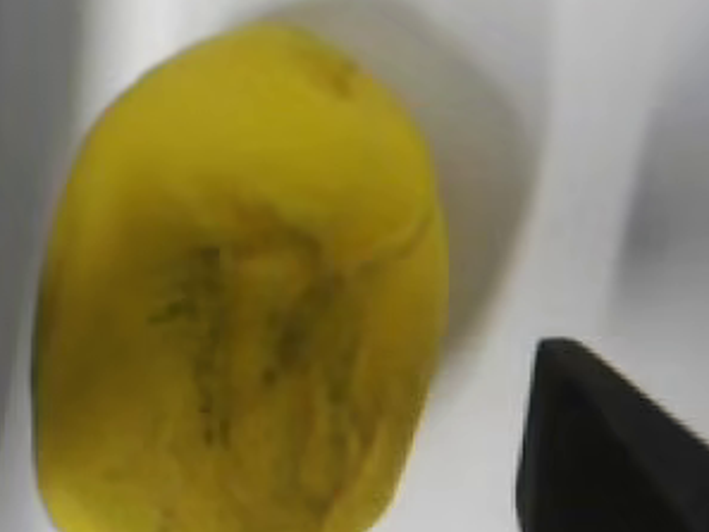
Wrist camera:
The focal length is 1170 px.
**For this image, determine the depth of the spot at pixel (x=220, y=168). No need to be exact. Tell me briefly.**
It's 5 inches away.

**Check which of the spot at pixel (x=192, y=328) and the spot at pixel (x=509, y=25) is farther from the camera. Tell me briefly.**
It would be the spot at pixel (x=509, y=25).

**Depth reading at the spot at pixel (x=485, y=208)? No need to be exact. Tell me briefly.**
I'd estimate 6 inches.

